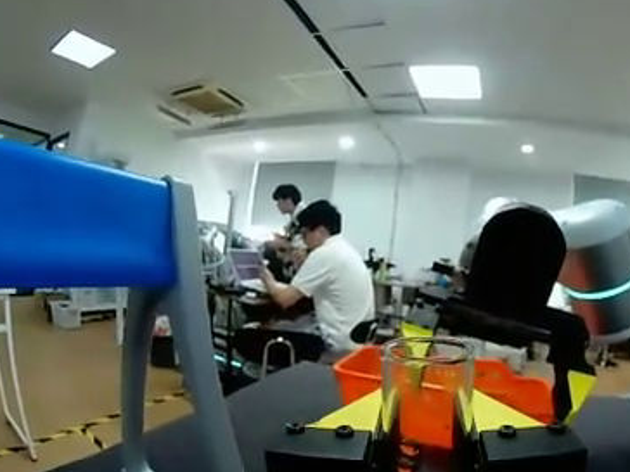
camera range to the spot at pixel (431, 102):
3.5 m
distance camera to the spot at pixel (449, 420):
0.1 m
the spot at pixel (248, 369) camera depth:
1.3 m
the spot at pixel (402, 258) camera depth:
5.2 m
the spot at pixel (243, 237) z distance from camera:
3.5 m
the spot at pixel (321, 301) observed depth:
1.9 m
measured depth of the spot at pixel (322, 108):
4.1 m
